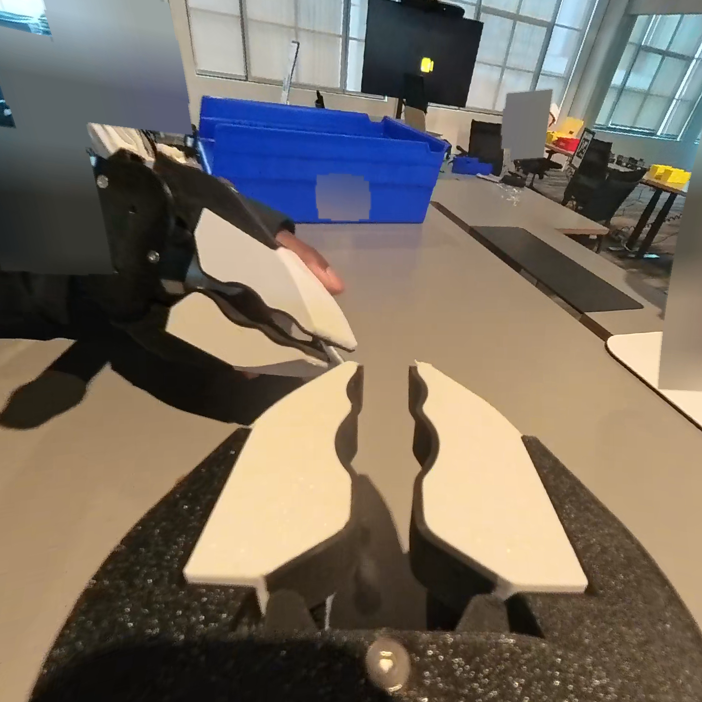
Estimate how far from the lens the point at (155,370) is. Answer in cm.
Its depth is about 27.2 cm.

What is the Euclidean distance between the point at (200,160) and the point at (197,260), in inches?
Estimated: 15.3 in.

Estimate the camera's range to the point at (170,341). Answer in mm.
Roughly 208 mm.

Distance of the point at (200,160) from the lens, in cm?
About 52.3 cm from the camera.

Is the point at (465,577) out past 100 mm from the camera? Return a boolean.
False

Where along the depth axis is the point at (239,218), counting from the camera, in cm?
Depth: 18.9 cm.

